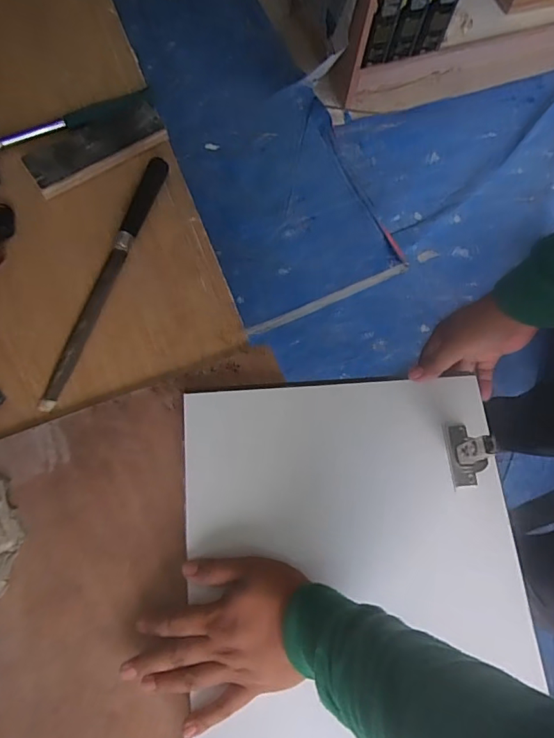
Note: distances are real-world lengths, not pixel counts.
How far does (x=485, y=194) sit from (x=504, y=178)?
86mm

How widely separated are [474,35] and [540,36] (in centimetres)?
21.6

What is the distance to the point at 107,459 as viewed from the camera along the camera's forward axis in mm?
489

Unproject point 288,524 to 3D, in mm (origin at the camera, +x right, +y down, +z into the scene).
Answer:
(12, 152, 465)

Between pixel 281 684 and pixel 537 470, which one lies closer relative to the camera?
pixel 281 684

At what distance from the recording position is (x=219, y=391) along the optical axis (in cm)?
50.9

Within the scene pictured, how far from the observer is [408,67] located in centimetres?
142.4

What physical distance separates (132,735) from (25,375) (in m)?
0.359

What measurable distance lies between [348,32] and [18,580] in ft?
4.547

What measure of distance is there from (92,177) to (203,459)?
38.3 cm

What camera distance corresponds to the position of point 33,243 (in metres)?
0.566

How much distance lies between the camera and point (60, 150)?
594 mm

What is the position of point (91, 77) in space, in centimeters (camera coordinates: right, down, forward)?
(-25.6, -40.4, 65.9)

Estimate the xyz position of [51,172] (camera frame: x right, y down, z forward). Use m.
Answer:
(-0.273, -0.238, 0.578)

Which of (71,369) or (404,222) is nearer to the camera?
(71,369)

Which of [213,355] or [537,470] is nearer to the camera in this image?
[213,355]

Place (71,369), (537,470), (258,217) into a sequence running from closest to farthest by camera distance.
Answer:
(71,369) < (537,470) < (258,217)

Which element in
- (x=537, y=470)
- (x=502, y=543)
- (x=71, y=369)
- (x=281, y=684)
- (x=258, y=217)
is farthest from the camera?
(x=258, y=217)

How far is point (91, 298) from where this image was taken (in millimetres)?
552

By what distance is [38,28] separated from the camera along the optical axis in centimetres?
66.4

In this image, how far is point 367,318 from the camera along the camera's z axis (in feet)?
4.110

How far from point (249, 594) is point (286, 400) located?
7.44 inches

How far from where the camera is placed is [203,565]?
42.7cm
